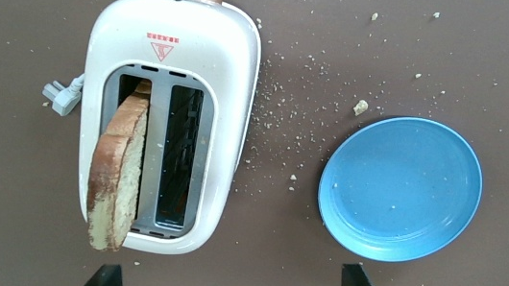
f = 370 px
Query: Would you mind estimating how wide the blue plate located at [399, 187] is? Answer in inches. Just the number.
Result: 7.7
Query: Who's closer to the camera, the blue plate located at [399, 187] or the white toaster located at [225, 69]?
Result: white toaster
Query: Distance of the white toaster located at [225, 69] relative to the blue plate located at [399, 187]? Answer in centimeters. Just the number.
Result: 30.6
